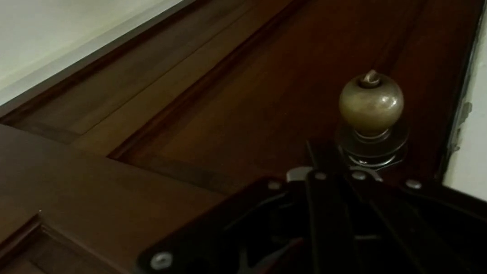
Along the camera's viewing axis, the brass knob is 26.7 centimetres out.
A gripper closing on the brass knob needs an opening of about 5.0 centimetres.
